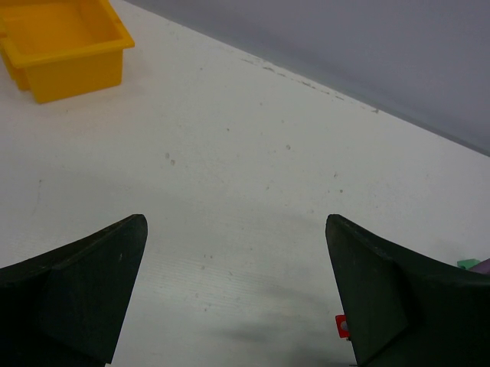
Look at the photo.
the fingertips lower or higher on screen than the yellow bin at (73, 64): lower
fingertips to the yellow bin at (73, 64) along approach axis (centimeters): 24
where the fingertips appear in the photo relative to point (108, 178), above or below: below
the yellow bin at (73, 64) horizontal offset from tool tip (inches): 7 left
